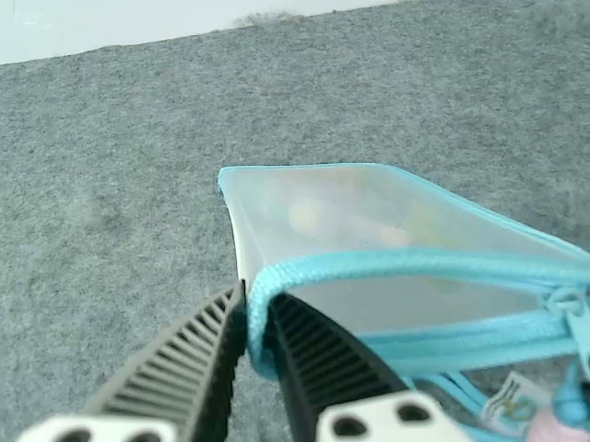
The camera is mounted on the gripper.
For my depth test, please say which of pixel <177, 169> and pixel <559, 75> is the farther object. pixel <559, 75>
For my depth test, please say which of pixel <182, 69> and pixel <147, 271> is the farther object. pixel <182, 69>
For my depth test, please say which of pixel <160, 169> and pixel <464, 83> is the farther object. pixel <464, 83>
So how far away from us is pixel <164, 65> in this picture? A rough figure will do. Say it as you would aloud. thirty-five centimetres
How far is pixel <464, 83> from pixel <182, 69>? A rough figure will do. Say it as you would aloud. twenty-four centimetres
